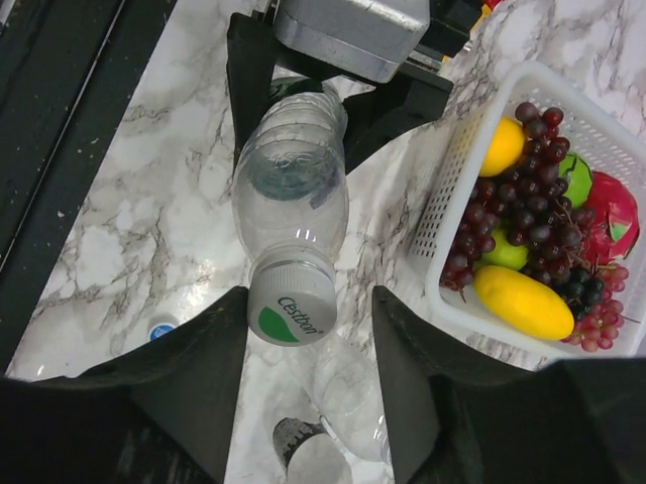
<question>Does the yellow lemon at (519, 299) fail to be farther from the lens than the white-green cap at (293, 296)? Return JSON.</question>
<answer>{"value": "no"}</answer>
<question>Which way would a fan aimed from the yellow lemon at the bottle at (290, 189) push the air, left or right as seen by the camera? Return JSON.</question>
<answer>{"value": "left"}</answer>
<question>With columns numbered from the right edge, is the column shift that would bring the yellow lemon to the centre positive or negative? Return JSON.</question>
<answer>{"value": "positive"}</answer>
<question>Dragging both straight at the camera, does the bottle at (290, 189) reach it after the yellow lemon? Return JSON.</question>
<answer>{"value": "no"}</answer>
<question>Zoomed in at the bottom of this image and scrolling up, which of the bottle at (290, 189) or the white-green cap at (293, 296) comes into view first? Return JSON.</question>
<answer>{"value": "the white-green cap"}</answer>
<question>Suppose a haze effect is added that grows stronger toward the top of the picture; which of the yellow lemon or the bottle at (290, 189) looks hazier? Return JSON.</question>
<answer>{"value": "the bottle"}</answer>
